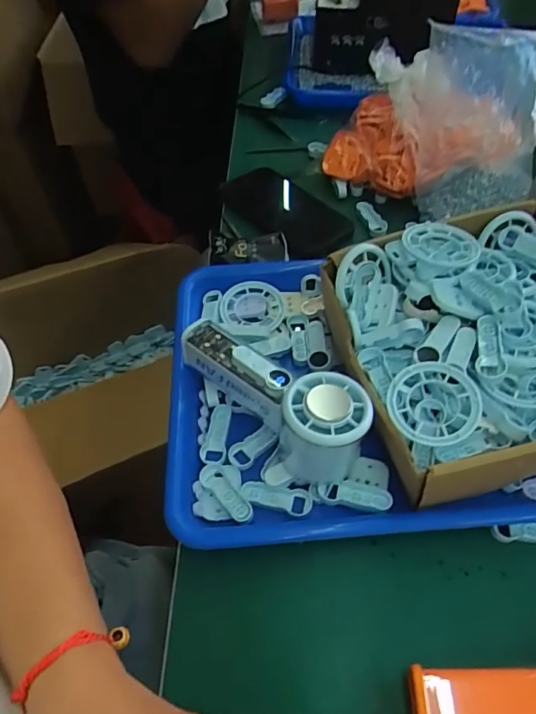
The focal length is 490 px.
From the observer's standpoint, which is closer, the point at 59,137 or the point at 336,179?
the point at 336,179

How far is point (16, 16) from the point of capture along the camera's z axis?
1027 millimetres

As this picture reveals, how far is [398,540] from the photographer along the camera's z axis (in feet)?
1.106

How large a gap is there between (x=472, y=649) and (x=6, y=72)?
1.384 m

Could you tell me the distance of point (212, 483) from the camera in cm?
35.6

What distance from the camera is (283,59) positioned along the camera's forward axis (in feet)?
2.590

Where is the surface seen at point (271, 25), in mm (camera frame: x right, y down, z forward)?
(5, -519, 789)

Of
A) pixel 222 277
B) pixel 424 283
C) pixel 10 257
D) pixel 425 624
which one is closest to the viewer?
pixel 425 624

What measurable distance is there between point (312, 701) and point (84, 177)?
4.602 feet

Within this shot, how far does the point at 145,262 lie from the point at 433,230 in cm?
53.7

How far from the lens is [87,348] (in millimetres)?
892

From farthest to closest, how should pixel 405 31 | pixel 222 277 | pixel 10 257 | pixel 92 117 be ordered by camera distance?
pixel 10 257, pixel 92 117, pixel 405 31, pixel 222 277

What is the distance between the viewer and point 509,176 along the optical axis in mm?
500

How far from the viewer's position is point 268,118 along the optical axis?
640 millimetres

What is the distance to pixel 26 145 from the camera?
1334mm

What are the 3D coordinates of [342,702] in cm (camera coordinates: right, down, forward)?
(4.4, 20.3, 28.4)

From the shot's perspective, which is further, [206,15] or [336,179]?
[206,15]

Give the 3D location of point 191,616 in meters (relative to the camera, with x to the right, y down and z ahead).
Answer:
(-0.048, 0.164, 0.309)

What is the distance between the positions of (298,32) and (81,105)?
1.926ft

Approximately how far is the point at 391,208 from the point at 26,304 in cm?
57.2

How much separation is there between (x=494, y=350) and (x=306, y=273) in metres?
0.186

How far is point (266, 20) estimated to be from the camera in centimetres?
78.5

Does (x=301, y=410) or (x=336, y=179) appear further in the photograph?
(x=336, y=179)
